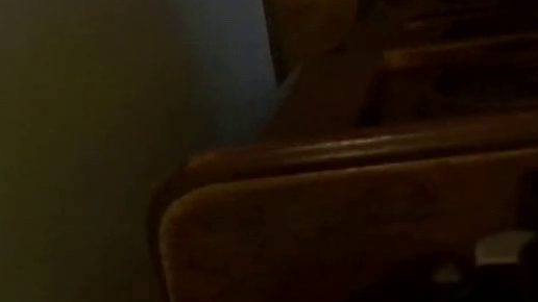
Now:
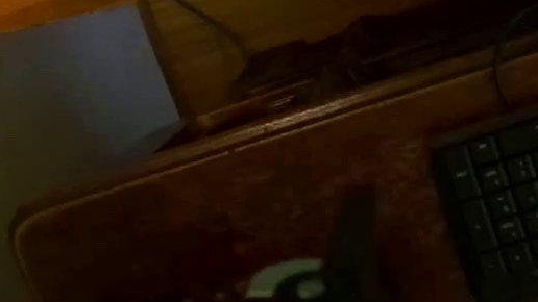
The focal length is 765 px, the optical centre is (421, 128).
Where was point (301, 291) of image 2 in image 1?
on the gripper
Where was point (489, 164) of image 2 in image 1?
out of view
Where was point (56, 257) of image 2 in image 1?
[223, 262]
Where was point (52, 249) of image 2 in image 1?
[219, 247]
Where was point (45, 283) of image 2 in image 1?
[193, 298]
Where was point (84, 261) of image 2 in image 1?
[268, 277]
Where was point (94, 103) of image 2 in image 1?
out of view
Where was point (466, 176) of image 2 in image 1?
out of view
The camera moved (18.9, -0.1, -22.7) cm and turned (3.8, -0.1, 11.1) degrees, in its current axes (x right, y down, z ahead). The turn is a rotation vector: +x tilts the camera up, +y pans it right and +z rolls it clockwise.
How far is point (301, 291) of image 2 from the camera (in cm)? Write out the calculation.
Match in image 1: it moves with the camera, so can't triangulate
Depth by eye ≈ 11.6 cm
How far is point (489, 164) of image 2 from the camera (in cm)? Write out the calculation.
Match in image 1: out of view, so can't triangulate
Depth by eye ≈ 50.4 cm
